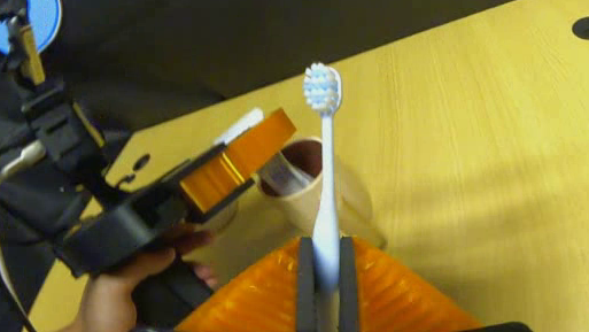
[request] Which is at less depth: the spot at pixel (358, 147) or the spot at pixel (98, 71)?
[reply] the spot at pixel (358, 147)
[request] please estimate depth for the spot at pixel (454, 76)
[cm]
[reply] approx. 42.7 centimeters
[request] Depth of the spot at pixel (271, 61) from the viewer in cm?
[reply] approx. 59.5 centimeters
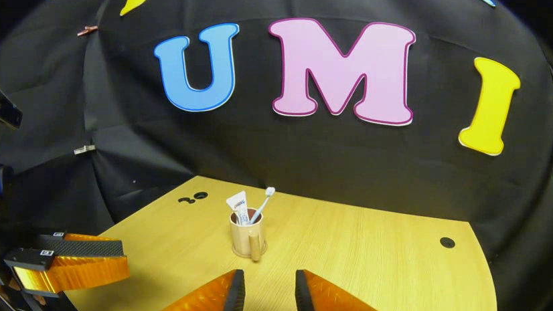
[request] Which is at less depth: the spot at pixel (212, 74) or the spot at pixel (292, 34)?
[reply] the spot at pixel (292, 34)
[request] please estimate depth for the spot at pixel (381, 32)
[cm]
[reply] approx. 39.0 centimeters
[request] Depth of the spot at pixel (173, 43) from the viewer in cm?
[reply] approx. 53.9 centimeters
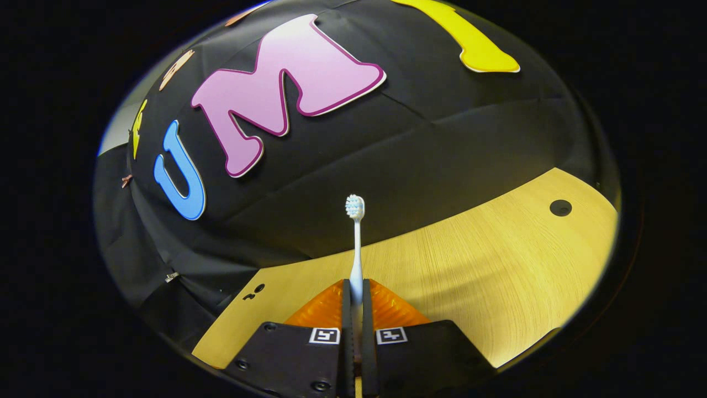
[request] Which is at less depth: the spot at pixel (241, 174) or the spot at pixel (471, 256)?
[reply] the spot at pixel (471, 256)
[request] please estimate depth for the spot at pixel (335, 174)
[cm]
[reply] approx. 30.7 centimeters
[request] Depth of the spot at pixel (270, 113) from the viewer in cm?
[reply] approx. 24.2 centimeters
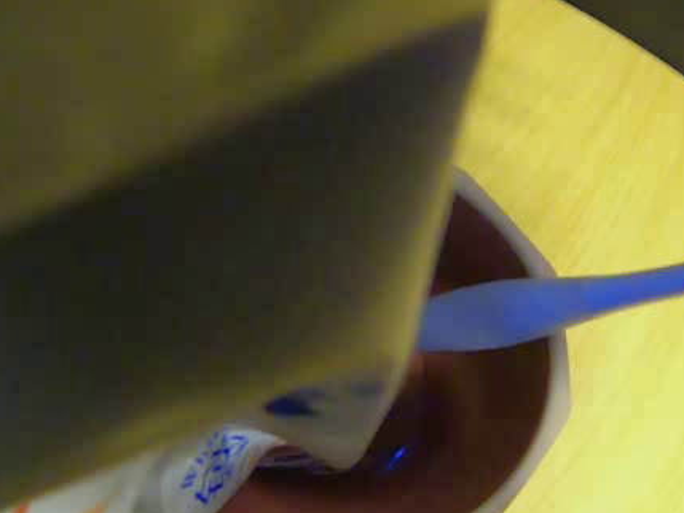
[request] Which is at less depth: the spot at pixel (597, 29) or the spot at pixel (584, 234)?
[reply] the spot at pixel (584, 234)
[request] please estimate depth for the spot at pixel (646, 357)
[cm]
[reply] approx. 20.3 centimeters
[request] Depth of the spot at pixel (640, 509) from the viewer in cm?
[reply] approx. 17.6 centimeters
